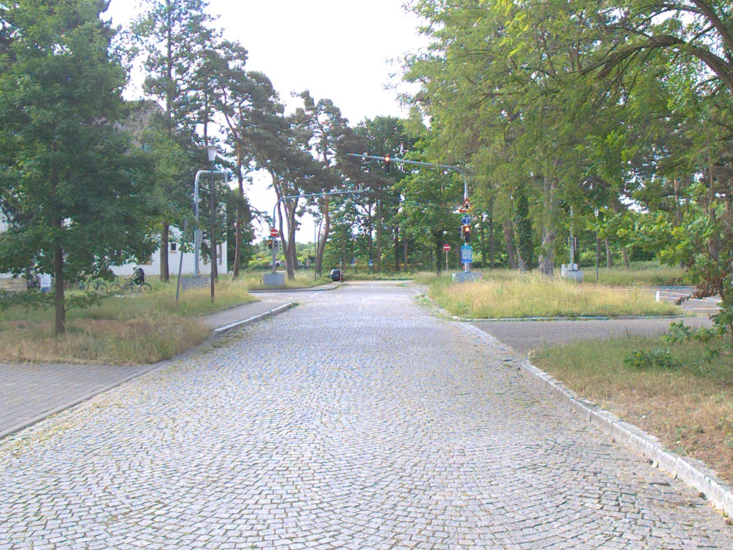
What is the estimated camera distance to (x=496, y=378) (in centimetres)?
1143

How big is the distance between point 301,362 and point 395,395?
384 cm

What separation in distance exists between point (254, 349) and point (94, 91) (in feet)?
18.7

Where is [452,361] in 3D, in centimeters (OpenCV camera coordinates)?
(143, 136, 1349)

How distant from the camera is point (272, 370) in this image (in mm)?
12367

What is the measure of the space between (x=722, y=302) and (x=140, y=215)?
1172cm

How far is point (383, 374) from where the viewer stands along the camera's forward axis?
11629 millimetres

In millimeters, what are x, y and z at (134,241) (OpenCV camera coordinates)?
(-4729, -657, 16820)

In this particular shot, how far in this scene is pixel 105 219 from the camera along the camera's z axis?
54.1 feet

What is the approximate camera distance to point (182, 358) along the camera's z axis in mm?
15442

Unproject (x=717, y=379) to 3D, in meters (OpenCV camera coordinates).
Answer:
(4.02, 1.14, 9.23)

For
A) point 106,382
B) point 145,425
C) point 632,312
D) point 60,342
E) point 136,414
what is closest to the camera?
point 145,425

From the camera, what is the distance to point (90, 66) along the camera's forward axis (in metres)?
16.5

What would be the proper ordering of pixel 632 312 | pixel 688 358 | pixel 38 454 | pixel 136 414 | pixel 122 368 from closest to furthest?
pixel 38 454 < pixel 136 414 < pixel 688 358 < pixel 122 368 < pixel 632 312

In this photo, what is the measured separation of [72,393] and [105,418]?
2289mm

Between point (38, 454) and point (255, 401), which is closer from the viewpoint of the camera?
point (38, 454)

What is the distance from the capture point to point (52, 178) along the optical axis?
1737cm

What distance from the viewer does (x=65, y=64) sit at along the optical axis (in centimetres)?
1633

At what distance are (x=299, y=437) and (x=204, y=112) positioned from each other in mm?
52190

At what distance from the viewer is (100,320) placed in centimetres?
1947

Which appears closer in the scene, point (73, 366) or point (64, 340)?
point (73, 366)

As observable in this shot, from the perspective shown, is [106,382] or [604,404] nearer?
[604,404]

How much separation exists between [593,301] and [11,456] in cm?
2070
